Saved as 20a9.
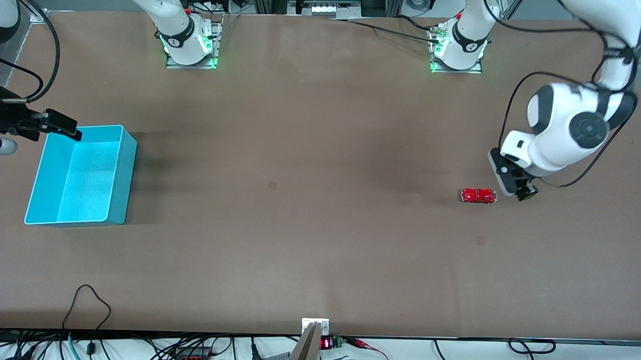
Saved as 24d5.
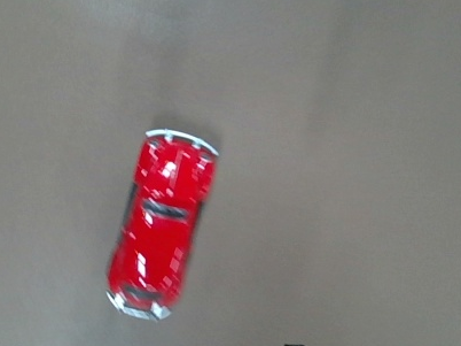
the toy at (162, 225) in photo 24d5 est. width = 0.042 m.
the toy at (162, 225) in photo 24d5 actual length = 0.116 m.
